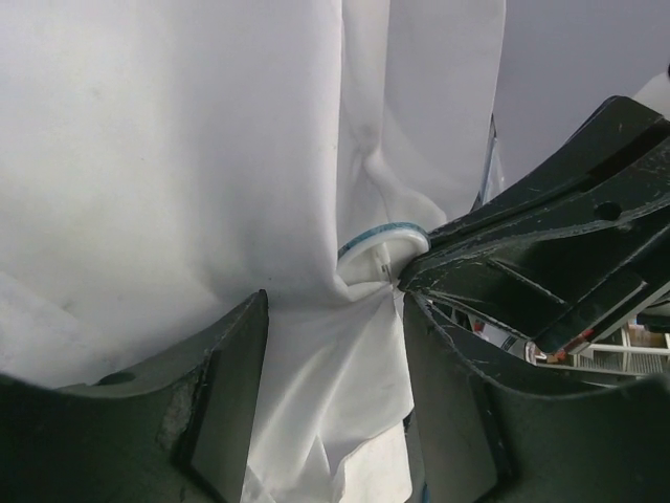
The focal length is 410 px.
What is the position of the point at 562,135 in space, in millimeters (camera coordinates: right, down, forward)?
(338, -179, 612)

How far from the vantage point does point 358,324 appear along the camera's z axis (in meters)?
0.157

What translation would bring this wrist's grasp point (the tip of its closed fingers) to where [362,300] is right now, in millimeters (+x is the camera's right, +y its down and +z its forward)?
(11, -1, 3)

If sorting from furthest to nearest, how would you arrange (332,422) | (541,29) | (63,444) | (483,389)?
1. (541,29)
2. (332,422)
3. (483,389)
4. (63,444)

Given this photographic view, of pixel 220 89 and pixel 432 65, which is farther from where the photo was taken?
pixel 432 65

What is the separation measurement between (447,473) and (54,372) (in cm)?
9.2

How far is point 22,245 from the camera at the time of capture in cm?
8.9

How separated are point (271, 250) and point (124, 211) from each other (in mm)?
52

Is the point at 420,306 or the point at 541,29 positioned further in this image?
the point at 541,29

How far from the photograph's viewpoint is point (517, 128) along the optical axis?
62.7 cm

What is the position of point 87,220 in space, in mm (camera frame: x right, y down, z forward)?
(-62, -8, 101)

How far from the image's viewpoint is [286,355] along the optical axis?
15.0 centimetres

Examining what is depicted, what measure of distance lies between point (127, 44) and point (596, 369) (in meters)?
4.843

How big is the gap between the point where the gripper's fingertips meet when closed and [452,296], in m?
0.048

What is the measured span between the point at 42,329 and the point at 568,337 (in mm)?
184

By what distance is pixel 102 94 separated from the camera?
0.105 metres

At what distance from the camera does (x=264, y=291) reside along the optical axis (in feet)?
0.488

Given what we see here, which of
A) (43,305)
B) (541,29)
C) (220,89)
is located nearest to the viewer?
(43,305)

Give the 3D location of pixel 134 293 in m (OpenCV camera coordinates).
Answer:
(-0.055, 0.011, 0.110)

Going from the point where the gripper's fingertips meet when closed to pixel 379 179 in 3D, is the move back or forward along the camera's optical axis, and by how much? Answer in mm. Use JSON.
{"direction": "forward", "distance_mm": 93}

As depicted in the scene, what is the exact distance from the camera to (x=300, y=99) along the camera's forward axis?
14.5 cm

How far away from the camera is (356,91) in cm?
21.6

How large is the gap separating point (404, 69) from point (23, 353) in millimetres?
240

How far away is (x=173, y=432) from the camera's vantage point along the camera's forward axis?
0.067m

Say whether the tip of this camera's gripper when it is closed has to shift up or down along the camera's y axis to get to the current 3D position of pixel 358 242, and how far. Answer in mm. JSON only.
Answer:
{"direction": "up", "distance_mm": 22}

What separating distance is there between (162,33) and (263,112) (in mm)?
38

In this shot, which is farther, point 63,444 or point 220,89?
point 220,89
